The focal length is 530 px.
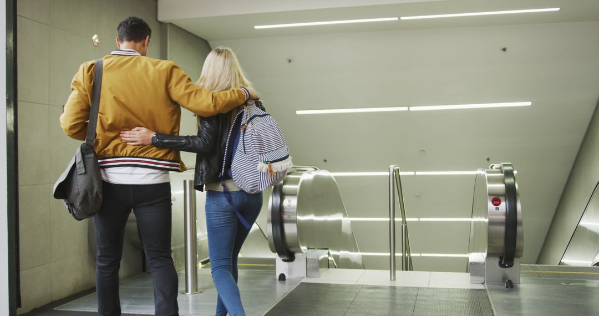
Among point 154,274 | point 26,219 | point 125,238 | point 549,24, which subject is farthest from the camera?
point 549,24

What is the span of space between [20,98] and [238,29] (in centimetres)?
316

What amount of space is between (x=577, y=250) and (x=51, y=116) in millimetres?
6581

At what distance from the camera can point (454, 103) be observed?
7.70 m

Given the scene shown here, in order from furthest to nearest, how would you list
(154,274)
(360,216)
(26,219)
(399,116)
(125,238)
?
(360,216) > (399,116) > (125,238) > (26,219) > (154,274)

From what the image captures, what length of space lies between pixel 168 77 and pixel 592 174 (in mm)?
6971

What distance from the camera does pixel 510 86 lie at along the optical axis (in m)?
7.36

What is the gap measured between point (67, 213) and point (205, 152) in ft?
8.17

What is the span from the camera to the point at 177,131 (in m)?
2.65

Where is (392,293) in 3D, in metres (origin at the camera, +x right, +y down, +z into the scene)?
(0.73, 1.06, 4.18)

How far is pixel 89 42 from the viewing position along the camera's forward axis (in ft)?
16.0

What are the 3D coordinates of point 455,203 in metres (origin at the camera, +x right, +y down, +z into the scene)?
(2.74, 0.81, 9.39)

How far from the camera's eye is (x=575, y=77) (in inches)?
279

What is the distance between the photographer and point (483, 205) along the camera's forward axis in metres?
4.99

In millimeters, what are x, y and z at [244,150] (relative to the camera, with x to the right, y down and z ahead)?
(-270, -37, 2607)

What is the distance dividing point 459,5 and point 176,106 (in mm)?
4116

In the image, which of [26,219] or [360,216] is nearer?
[26,219]

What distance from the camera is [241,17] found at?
6043mm

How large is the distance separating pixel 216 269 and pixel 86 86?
1.06 m

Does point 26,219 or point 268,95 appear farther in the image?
point 268,95

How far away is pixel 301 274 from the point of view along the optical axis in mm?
4895

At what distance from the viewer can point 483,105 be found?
767 cm
